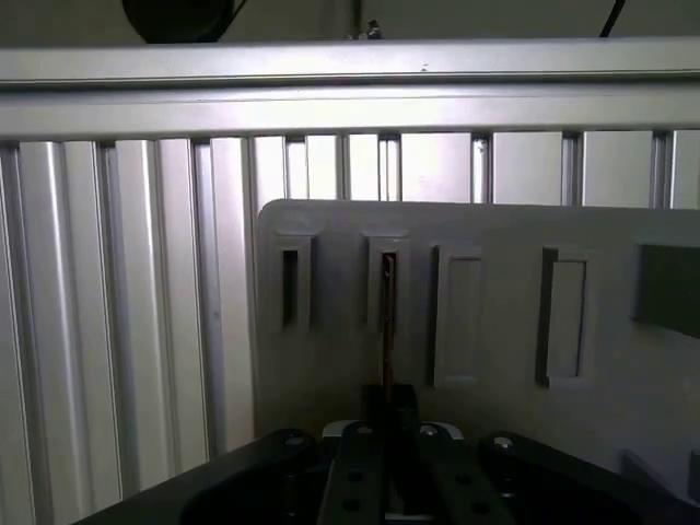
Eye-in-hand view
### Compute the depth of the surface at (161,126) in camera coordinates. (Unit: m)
0.178 metres

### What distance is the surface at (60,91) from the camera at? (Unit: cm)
17.9 centimetres

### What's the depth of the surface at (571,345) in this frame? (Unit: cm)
17.6 centimetres

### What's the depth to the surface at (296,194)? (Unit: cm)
18.3 centimetres

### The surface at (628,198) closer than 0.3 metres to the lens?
yes

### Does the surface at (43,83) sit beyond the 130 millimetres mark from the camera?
yes

